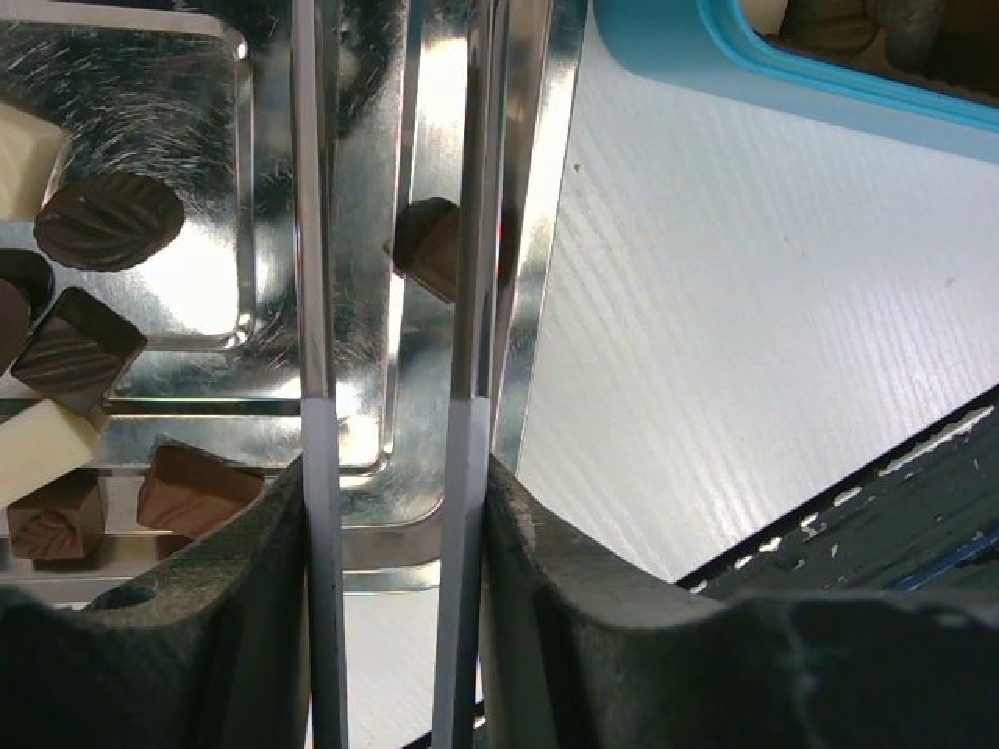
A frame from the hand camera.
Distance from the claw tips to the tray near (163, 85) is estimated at 4.5in.
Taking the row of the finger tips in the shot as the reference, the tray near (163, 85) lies above it.
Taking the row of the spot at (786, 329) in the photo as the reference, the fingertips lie below it.
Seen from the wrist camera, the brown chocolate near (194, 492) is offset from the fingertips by 2.4in left.
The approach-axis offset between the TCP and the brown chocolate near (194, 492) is 0.9in.
